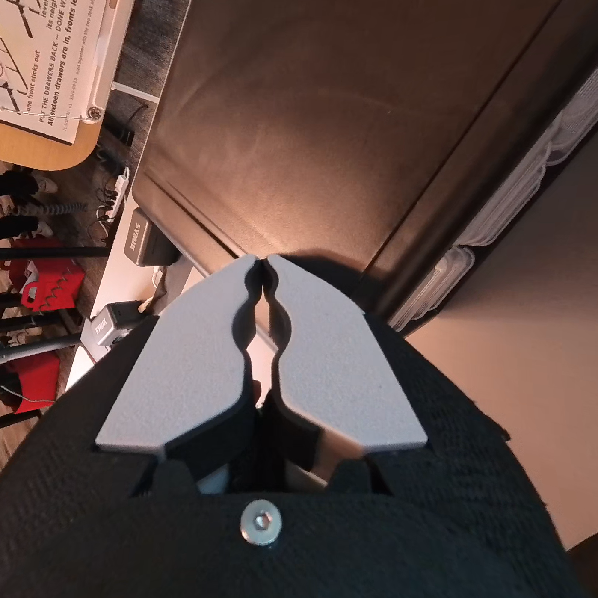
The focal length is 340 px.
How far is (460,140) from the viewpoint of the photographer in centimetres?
10.4

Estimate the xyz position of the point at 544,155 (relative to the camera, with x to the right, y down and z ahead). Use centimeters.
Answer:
(11.9, -7.1, 18.0)

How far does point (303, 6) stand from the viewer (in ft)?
0.407

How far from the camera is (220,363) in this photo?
7.9 cm

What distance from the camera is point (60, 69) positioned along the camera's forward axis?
27.4cm

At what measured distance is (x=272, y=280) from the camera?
114 mm

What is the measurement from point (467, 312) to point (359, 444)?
0.276 metres

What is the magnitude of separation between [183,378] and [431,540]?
5.2 cm

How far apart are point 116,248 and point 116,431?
1.986ft

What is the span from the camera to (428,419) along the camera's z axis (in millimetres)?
72

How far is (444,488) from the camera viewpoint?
61 mm

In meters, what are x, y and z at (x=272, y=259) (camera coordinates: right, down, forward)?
(-0.010, -0.014, 0.119)

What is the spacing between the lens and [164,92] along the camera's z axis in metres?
0.170

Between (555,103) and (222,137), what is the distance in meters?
0.118

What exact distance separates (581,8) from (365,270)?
8.3 centimetres

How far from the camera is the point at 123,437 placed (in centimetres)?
6.3

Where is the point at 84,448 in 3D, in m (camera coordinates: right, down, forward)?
(-0.039, 0.027, 0.060)

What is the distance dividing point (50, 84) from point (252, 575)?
38.9 cm
